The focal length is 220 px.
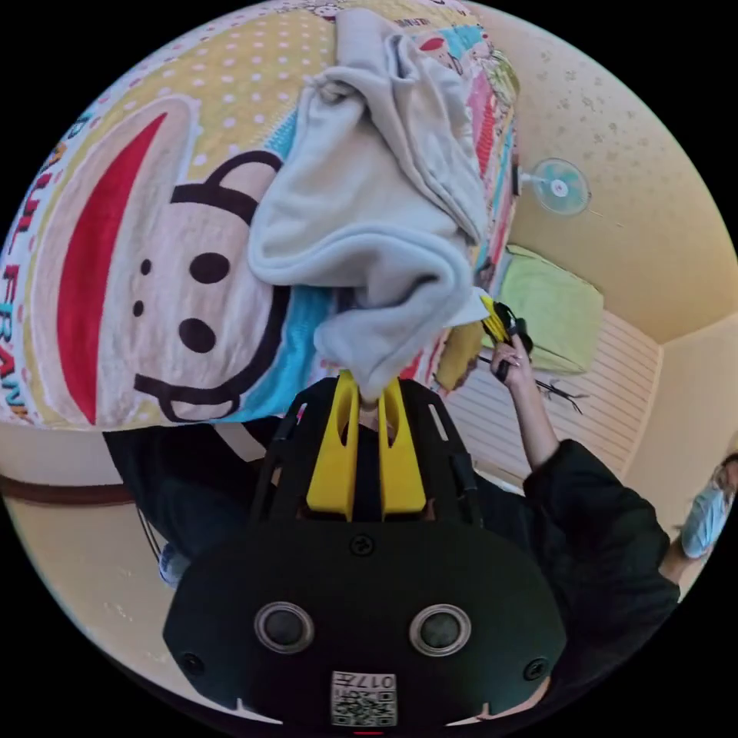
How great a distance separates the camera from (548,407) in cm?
171.4

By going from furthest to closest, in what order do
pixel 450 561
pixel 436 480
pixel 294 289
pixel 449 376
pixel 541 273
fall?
pixel 541 273, pixel 449 376, pixel 294 289, pixel 436 480, pixel 450 561

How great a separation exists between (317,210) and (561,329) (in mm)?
2171

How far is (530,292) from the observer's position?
1.514 m

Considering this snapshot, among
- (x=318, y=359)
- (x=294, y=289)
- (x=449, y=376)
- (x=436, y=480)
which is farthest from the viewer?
(x=449, y=376)

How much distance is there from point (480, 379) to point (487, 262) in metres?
1.516

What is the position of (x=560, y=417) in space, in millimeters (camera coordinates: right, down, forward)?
(1885, 404, 1671)

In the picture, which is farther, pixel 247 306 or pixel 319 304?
pixel 319 304

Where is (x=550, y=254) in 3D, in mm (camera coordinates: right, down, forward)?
(1546, -1070, 1327)

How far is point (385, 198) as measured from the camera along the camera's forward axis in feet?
0.571

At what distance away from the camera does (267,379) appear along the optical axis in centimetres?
15.7

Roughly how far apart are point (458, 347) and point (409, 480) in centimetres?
65.3

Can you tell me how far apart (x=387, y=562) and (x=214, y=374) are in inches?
5.47

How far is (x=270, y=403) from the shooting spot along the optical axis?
0.174m

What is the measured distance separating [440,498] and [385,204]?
0.796 feet

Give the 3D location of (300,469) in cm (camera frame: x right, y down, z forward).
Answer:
(-2.5, 3.2, 7.0)

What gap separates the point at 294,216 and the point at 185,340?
10.0 centimetres

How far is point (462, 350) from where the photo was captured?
66.3 centimetres

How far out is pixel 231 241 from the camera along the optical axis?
93 mm

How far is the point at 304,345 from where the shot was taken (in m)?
0.172

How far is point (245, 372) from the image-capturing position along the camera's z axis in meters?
0.138

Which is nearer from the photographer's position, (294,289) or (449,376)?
(294,289)

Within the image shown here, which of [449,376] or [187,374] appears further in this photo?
[449,376]
